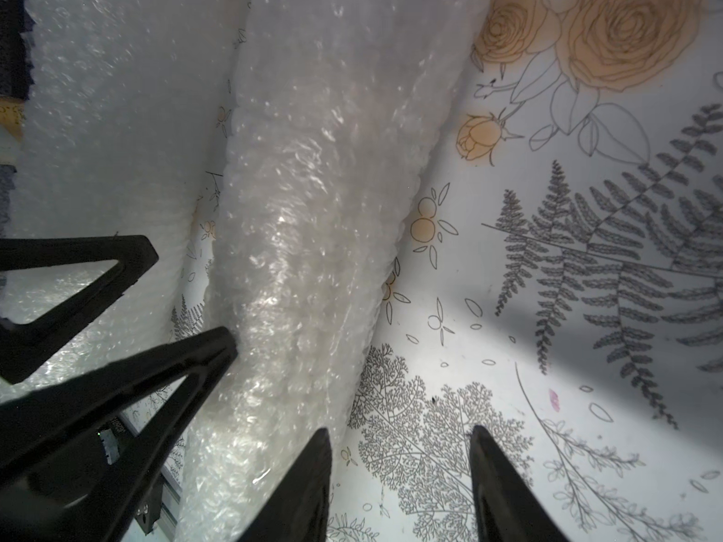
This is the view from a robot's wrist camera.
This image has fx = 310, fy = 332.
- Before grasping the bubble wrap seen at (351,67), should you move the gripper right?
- Nope.
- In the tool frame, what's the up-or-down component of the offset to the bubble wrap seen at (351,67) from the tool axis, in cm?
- 10 cm up.
